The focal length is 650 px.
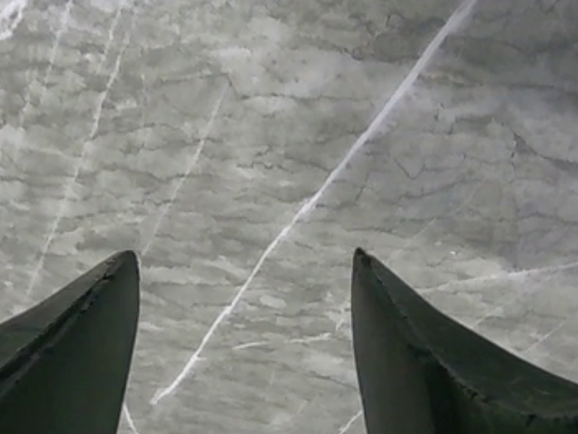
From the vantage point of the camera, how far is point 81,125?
0.702 ft

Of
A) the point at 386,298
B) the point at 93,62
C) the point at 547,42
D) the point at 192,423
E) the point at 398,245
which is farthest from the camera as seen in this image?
the point at 192,423

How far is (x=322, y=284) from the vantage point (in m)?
0.240

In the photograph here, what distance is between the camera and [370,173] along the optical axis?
0.201m

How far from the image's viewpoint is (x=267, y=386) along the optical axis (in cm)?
29.4

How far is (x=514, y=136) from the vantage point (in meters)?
0.181

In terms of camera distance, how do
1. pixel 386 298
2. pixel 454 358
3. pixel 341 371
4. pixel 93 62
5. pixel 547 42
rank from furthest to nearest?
pixel 341 371 → pixel 93 62 → pixel 547 42 → pixel 386 298 → pixel 454 358

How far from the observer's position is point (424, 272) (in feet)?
0.737

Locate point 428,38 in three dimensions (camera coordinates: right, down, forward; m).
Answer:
(0.036, -0.046, 0.167)

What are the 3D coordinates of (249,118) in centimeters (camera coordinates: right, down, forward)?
(-1.2, -3.0, 19.7)

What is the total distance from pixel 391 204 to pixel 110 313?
4.35 inches

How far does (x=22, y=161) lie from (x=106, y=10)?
7.7cm

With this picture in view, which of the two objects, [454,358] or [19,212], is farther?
[19,212]

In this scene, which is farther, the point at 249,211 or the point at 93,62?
the point at 249,211

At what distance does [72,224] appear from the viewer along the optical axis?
0.249 m

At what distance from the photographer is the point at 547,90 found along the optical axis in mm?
170

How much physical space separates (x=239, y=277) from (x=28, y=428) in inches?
6.55

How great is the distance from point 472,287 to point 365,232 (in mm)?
42

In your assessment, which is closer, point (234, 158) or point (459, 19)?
point (459, 19)

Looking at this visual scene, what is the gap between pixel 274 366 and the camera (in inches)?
11.13

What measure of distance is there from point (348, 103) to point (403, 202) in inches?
1.54

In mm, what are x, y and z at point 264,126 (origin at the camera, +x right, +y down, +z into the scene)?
(-8, -28, 198)
